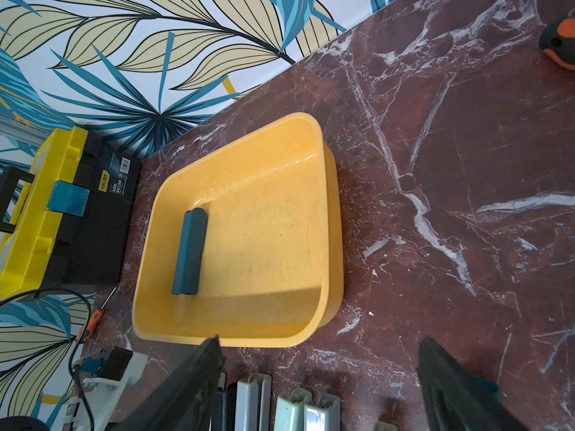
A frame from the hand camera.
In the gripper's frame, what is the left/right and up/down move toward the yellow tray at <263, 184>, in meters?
It's 0.090 m to the left and 0.053 m down.
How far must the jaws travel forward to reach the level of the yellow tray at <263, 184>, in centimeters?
31.4 cm or so.
